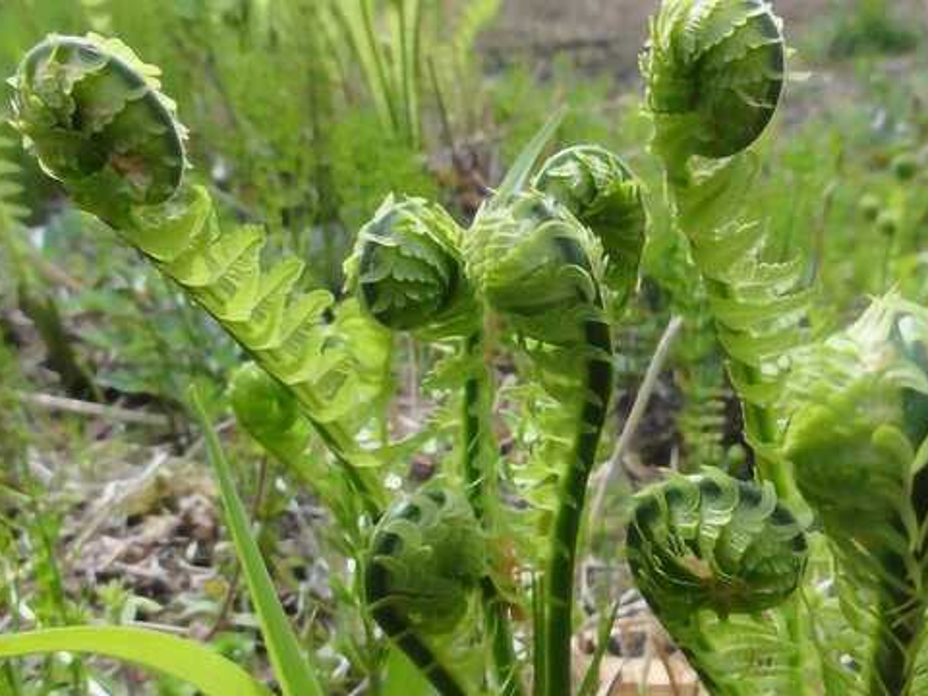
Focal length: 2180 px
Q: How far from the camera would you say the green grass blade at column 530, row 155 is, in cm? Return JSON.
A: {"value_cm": 58.9}
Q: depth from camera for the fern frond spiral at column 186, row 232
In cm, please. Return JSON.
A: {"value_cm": 50.5}
